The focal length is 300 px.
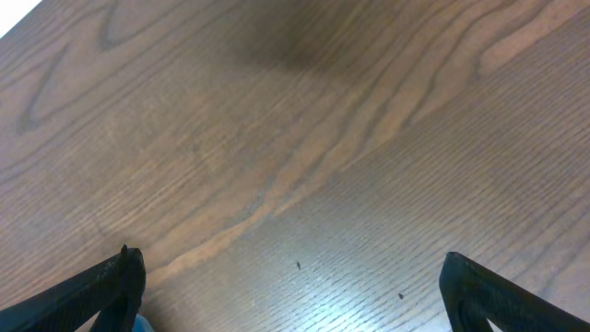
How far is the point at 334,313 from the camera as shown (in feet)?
0.889

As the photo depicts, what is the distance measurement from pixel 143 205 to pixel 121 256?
9.77 inches

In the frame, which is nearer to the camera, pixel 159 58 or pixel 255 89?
pixel 255 89

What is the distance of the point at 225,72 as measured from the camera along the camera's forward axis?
29.4 centimetres

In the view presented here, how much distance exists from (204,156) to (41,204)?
206 millimetres

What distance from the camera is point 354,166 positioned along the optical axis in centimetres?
26.9

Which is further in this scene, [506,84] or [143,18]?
[143,18]

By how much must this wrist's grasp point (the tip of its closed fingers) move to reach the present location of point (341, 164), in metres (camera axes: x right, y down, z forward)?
(0.045, -0.035, 0.176)

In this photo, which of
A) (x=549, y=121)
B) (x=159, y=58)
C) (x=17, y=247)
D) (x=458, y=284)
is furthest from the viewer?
(x=17, y=247)

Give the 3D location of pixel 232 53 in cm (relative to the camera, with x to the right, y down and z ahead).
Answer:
(-5.8, -10.8, 29.3)

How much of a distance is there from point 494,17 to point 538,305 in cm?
26.8

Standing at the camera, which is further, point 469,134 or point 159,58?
point 159,58

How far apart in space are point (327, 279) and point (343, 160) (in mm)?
110

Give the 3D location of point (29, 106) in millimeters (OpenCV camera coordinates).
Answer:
(-300, -66, 338)

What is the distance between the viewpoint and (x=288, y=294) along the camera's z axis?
0.916 feet

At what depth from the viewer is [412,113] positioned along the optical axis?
0.260 meters

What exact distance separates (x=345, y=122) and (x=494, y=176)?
0.132m

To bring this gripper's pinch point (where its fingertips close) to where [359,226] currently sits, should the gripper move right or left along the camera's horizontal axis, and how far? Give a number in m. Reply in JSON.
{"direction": "right", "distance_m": 0.061}

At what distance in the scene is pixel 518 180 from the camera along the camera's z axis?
9.58 inches

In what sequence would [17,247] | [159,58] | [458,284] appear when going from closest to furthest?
[458,284] → [159,58] → [17,247]

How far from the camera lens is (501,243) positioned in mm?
246

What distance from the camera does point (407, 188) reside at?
0.853ft

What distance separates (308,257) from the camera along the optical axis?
10.87 inches

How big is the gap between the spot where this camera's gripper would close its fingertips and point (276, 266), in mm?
198

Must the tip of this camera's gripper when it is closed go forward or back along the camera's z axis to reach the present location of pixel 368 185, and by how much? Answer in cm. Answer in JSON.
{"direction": "forward", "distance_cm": 17.2}

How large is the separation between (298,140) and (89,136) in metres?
0.230

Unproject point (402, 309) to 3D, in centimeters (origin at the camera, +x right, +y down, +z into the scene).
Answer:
(9.6, 12.7, 26.0)
